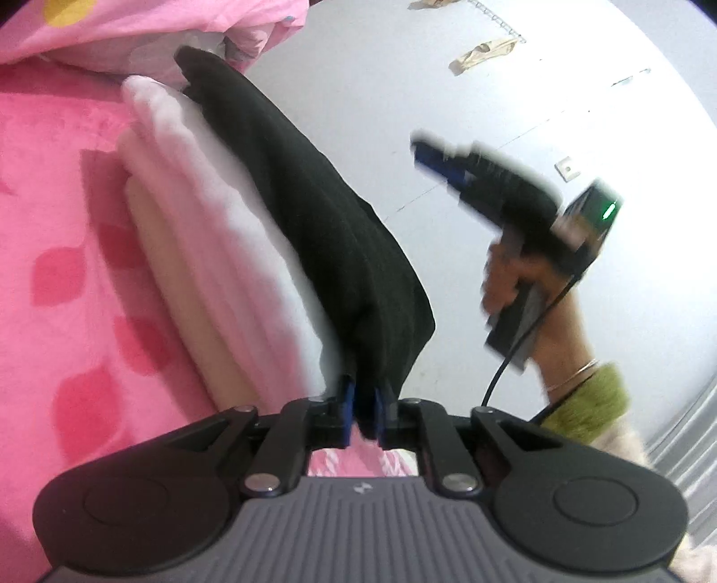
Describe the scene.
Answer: A black gripper points toward a bed with pink patterned bedding and a stack of folded fabric with a black cloth over it. On the right, a person's hand holds a dark, blurry device with a cable. A pale wall fills the background.
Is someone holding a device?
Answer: Yes, a hand is gripping a dark device with a cable.
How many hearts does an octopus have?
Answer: Three hearts
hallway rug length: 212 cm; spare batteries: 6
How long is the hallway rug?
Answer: The hallway rug is 212 cm long.
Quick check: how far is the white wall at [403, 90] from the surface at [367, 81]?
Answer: 0.164 m.
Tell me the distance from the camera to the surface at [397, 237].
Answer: 1.179 m.
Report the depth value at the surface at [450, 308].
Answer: 1.158 m.
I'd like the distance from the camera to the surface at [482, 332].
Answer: 1.141 m.
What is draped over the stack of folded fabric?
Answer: A black piece of cloth is draped over the folded pink and cream fabric.
